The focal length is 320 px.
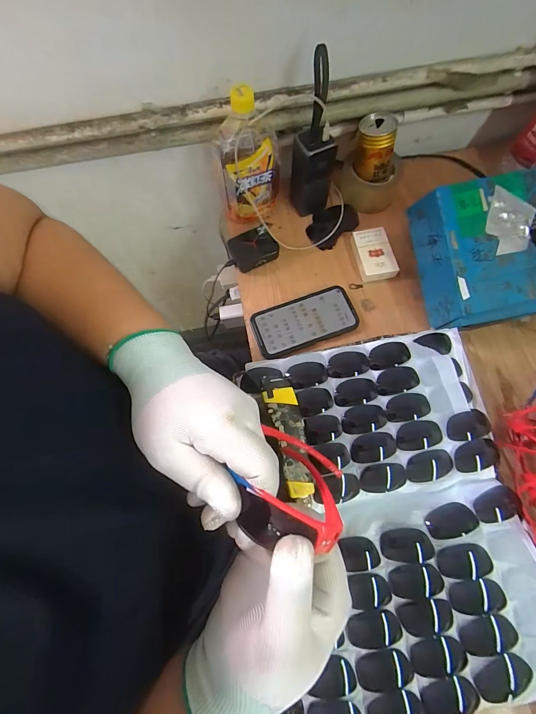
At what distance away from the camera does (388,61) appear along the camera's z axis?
1.648 feet

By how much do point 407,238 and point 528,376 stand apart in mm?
301

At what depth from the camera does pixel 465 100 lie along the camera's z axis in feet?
1.79

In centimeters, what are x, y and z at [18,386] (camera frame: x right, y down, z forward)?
(-22.5, 2.7, 29.1)

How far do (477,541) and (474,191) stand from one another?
43.5 cm

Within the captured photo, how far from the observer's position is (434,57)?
52.2 cm

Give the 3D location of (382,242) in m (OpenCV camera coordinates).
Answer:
(0.195, -0.194, 0.550)

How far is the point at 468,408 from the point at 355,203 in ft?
1.33

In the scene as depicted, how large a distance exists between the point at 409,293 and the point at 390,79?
1.058 feet

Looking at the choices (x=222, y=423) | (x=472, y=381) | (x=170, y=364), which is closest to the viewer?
(x=222, y=423)

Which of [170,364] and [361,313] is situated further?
[361,313]

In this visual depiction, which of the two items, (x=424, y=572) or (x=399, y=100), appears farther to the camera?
(x=399, y=100)

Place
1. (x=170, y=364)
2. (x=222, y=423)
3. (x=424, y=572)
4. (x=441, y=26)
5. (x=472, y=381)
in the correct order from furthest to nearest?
1. (x=441, y=26)
2. (x=472, y=381)
3. (x=424, y=572)
4. (x=170, y=364)
5. (x=222, y=423)

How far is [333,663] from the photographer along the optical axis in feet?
1.12

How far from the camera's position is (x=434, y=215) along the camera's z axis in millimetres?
454

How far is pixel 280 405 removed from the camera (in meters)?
0.38

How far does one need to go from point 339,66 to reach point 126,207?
44.4 centimetres

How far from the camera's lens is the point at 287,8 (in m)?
0.39

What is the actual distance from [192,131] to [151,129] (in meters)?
0.06

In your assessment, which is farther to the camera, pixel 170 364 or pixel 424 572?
pixel 424 572

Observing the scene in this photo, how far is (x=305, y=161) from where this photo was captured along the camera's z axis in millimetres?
505

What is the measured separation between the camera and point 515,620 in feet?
1.10

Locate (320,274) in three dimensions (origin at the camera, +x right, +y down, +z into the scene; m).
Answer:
(0.090, -0.143, 0.562)
